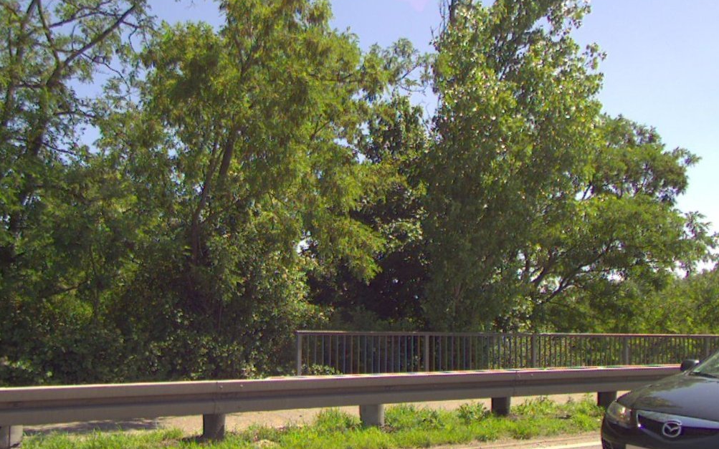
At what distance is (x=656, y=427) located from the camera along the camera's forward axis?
6.02m

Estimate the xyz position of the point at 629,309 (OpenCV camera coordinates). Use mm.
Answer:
(7282, 2293, 20673)

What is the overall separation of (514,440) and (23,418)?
5.18m

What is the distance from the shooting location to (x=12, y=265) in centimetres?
989

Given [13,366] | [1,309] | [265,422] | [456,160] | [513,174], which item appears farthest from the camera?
[513,174]

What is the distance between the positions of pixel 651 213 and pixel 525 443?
41.0 ft

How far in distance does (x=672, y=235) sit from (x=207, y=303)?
488 inches

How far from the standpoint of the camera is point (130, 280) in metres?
11.2

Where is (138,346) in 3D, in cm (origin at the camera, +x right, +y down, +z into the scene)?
(-340, 179, 1041)

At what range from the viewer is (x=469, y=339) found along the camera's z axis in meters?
13.1

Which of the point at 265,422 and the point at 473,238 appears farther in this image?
the point at 473,238

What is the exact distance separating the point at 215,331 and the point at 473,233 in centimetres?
482

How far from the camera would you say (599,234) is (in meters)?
20.2

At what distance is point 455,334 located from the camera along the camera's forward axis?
1327 cm

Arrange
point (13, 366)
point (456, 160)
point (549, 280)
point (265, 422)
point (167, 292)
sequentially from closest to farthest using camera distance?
point (265, 422), point (13, 366), point (167, 292), point (456, 160), point (549, 280)

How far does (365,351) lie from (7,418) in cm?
772

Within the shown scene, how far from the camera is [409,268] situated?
16.9 m

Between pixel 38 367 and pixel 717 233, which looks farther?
pixel 717 233

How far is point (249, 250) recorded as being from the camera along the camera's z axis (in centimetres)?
1157

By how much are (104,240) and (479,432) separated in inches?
222

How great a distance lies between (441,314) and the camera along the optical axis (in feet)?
43.4

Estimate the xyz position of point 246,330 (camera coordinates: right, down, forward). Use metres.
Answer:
(-1.92, 1.72, 11.76)
